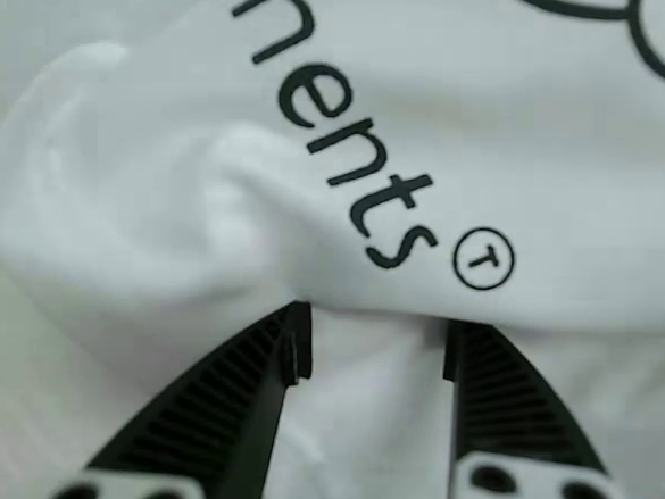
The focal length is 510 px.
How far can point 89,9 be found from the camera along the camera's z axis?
10.0 centimetres

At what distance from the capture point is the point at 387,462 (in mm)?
167

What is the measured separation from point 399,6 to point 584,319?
9.5 centimetres

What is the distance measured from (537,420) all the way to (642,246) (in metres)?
0.06

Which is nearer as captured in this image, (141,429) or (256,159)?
(141,429)

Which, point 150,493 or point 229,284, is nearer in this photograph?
point 150,493

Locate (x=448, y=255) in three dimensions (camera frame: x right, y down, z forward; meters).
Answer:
(0.031, 0.002, 0.138)

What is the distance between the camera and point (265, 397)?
0.403 ft

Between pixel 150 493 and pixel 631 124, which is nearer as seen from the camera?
pixel 150 493

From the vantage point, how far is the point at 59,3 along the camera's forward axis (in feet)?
0.33

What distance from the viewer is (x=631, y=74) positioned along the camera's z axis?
0.12 metres

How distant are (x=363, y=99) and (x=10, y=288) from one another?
0.318ft

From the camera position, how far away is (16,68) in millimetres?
104

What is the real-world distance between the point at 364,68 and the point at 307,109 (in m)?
0.02

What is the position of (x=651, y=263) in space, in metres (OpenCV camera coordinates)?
(0.083, 0.004, 0.133)

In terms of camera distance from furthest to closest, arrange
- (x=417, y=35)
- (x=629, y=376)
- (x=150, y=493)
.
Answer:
1. (x=629, y=376)
2. (x=417, y=35)
3. (x=150, y=493)

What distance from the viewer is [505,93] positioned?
0.12 meters

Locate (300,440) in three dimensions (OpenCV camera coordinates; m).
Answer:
(-0.010, 0.061, 0.164)

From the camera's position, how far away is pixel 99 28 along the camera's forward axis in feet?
0.33

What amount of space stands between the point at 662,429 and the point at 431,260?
0.07 metres

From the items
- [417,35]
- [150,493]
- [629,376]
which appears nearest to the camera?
[150,493]

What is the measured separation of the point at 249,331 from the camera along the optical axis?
0.453 ft

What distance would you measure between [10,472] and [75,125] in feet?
0.32
